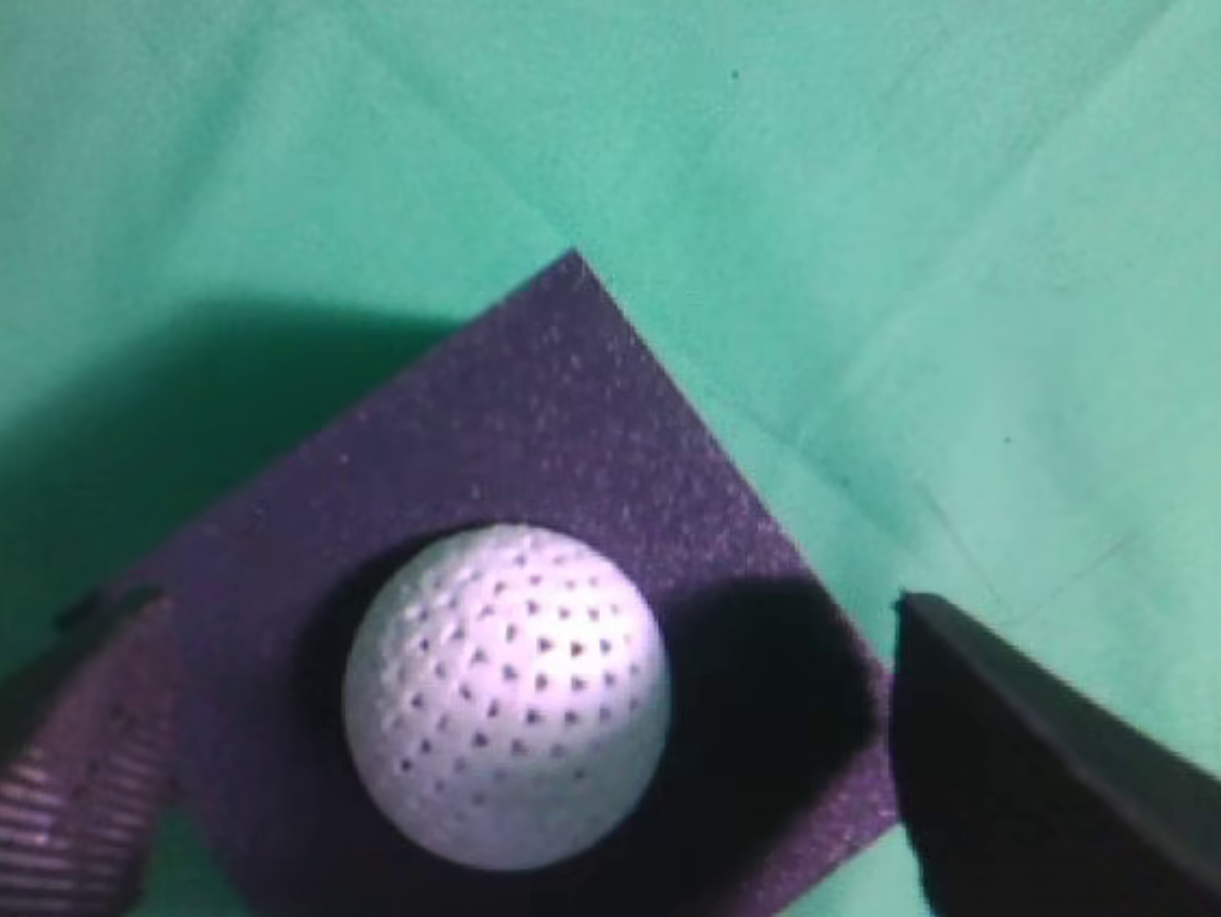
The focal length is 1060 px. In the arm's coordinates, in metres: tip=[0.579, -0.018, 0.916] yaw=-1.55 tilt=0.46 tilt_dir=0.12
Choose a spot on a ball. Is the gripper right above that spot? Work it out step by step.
Ball: pixel (509, 696)
Going straight down, the gripper lands at: (525, 573)
Offset right in the picture: about -0.002 m
Offset up in the picture: about -0.013 m
Picture right, in the arm's axes = (cos(yaw), sin(yaw)) = (cos(-1.55), sin(-1.55)) = (0.021, -1.000)
Picture up, in the arm's axes = (-sin(yaw), cos(yaw)) = (1.000, 0.021)
Move = offset right * picture right + offset up * picture up = -0.002 * (0.021, -1.000) + (-0.013) * (1.000, 0.021) = (-0.013, 0.002) m
Target = tip + move = (0.579, -0.018) + (-0.013, 0.002) = (0.566, -0.016) m
Length of the move = sqrt((-0.013)^2 + 0.002^2) = 0.013 m
Lined up (within 0.02 m)? 0.013 < 0.02, so yes
